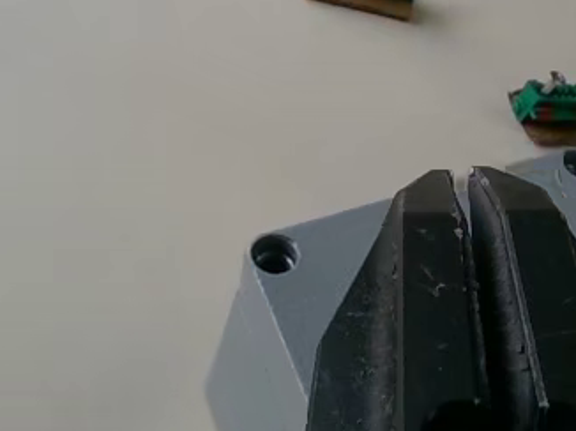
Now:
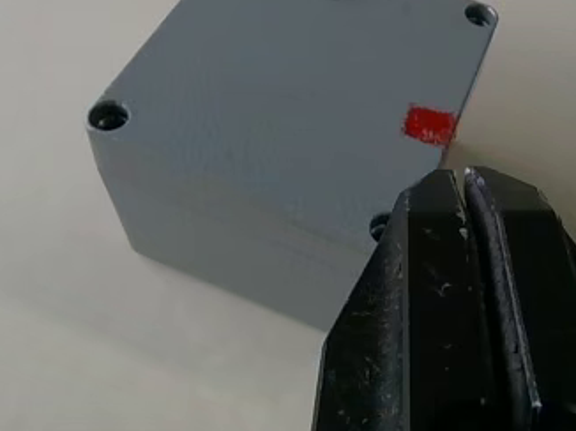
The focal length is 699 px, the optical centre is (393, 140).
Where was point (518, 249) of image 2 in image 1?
on the gripper
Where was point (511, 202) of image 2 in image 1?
on the gripper
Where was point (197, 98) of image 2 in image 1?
hidden
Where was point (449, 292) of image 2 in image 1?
on the gripper
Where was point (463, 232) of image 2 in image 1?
on the gripper
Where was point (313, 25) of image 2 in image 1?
out of view
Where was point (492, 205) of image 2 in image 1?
on the gripper
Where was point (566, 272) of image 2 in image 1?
on the gripper
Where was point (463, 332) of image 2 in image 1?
on the gripper
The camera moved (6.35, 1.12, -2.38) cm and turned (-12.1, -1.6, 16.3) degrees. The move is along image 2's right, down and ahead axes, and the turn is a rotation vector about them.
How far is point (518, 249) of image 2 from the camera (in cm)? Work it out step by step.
Same point in image 1: it moves with the camera, so can't triangulate
Estimated depth ~ 7.1 cm
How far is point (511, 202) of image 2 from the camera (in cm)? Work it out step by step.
Same point in image 1: it moves with the camera, so can't triangulate
Estimated depth ~ 7.9 cm
